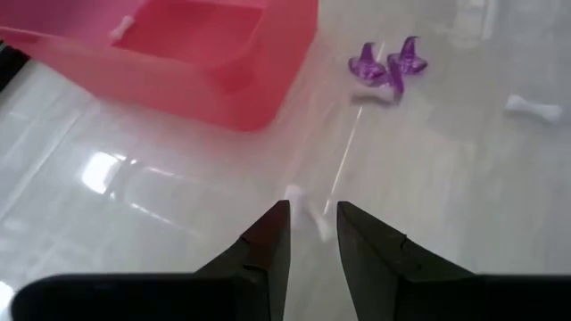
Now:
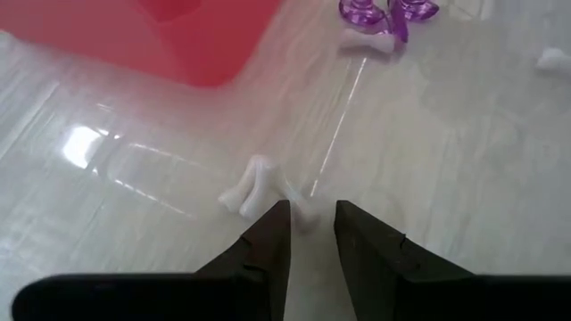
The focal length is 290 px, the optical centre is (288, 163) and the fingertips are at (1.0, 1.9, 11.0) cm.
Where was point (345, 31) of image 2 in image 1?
[354, 84]
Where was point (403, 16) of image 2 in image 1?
[400, 70]
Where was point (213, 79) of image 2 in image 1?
[253, 126]
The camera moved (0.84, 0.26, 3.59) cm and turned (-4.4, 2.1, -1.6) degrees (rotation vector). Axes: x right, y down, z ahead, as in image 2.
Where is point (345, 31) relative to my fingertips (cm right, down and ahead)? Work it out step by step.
Match in image 1: (354, 84)
Lens distortion: small
With the camera's turn undone = (354, 84) rotated by (4.4, -2.1, 1.6) degrees = (347, 62)
Disparity in y = 62 - 31 = 31 px
Pixels from centre = 62 - 163 = -101 px
Depth = (focal length × move down - pixels from centre × move ahead) / disparity = (290 × 0.26 - (-101) × 3.59) / 31 = (75.4 - (-362.59)) / 31 = 437.99 / 31 = 14.1 cm
Right of the camera = (x - centre x) × depth / focal length = (345 - 288) × 14.1 / 290 = 2.8 cm
Down from the camera = (y - centre y) × depth / focal length = (31 - 163) × 14.1 / 290 = -6.4 cm
From the fingertips = (right, down, depth) - fingertips = (2.8, -6.4, 14.1) - (1.0, 1.9, 11.0) = (1.8, -8.3, 3.1) cm
Is that point where the fingertips would close? no
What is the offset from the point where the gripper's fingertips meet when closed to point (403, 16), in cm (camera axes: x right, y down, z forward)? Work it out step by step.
Match in image 1: (400, 70)
Lens distortion: small
With the camera's turn undone = (400, 70) rotated by (4.4, -2.1, 1.6) degrees = (394, 49)
Disparity in y = 49 - 16 = 33 px
Pixels from centre = 49 - 163 = -114 px
Depth = (focal length × move down - pixels from centre × move ahead) / disparity = (290 × 0.26 - (-114) × 3.59) / 33 = (75.4 - (-409.26)) / 33 = 484.66 / 33 = 14.7 cm
Right of the camera = (x - centre x) × depth / focal length = (403 - 288) × 14.7 / 290 = 5.8 cm
Down from the camera = (y - centre y) × depth / focal length = (16 - 163) × 14.7 / 290 = -7.5 cm
From the fingertips = (right, down, depth) - fingertips = (5.8, -7.5, 14.7) - (1.0, 1.9, 11.0) = (4.8, -9.4, 3.7) cm
Is that point where the fingertips would close? no
